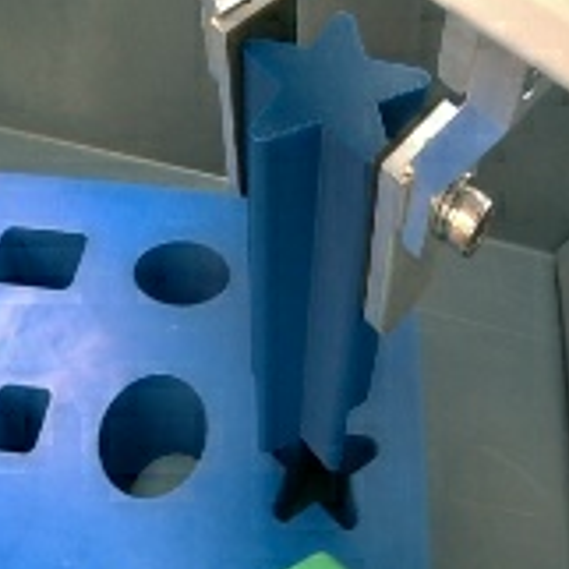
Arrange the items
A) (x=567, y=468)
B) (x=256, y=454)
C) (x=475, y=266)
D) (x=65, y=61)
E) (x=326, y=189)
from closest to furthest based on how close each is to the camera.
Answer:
(x=326, y=189), (x=256, y=454), (x=567, y=468), (x=475, y=266), (x=65, y=61)

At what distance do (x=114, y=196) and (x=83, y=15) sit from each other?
0.391ft

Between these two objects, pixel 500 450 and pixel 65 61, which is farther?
pixel 65 61

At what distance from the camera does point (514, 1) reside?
7.3 centimetres

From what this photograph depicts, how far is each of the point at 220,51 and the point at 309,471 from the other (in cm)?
12.4

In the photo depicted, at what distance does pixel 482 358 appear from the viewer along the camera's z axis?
0.30m

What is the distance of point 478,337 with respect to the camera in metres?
0.31

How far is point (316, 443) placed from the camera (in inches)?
6.81

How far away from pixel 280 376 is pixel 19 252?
0.19 meters

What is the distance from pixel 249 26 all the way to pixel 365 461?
13.8 centimetres

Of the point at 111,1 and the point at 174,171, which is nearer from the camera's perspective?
the point at 111,1

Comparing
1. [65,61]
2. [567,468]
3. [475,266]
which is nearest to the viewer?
[567,468]

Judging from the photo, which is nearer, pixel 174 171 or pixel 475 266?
pixel 475 266

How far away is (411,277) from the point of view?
0.12 m

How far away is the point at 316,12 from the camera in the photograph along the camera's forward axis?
0.32 meters

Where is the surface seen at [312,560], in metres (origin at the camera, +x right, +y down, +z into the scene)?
(0.007, 0.054, 0.141)

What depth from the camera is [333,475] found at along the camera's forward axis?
212 mm

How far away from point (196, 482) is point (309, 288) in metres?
0.10

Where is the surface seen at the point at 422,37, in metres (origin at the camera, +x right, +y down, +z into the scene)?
(0.077, -0.103, 0.312)

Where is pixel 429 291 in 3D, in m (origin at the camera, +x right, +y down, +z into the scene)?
(0.087, 0.003, 0.329)

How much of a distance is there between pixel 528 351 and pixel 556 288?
0.05 meters

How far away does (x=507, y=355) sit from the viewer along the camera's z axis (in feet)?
1.00

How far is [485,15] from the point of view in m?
0.08
